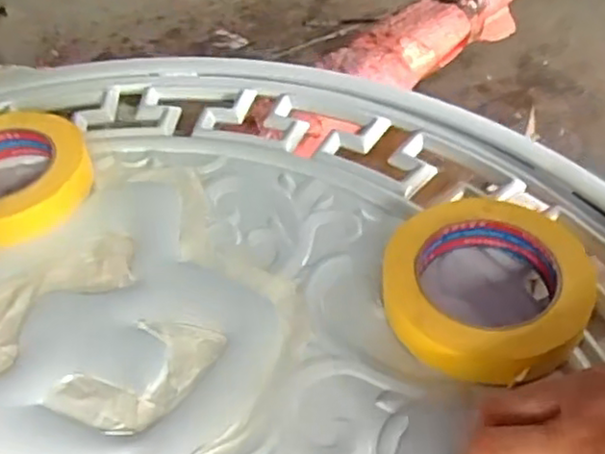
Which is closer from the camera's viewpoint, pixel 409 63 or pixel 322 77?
pixel 322 77

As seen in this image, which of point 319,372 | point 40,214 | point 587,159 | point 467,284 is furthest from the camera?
point 587,159

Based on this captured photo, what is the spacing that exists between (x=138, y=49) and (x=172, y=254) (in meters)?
2.19

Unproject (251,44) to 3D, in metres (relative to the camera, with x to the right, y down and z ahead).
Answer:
(-0.180, -0.643, 2.365)

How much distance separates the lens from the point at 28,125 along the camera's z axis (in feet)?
1.64

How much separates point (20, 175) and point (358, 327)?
293mm

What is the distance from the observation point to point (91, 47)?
2.49 metres

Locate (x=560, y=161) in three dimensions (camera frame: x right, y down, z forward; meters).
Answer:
(0.185, -0.047, 0.479)

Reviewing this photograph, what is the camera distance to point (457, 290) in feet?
1.33

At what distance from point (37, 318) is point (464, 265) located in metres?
0.26

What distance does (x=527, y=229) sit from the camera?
1.299 ft

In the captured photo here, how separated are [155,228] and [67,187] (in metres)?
0.07

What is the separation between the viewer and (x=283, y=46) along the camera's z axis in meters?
2.32

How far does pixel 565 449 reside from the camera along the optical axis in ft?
0.90

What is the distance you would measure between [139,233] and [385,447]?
0.22m

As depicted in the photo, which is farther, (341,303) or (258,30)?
(258,30)

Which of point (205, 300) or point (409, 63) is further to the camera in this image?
point (409, 63)

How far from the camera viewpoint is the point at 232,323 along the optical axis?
398 mm

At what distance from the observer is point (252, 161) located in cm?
50.0

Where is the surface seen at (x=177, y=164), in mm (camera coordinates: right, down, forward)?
(-94, -46, 502)

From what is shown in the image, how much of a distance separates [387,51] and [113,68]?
33.9 centimetres

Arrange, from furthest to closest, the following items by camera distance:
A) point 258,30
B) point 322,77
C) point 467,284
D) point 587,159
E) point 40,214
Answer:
point 258,30
point 587,159
point 322,77
point 40,214
point 467,284

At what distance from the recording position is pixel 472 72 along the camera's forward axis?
6.934 feet
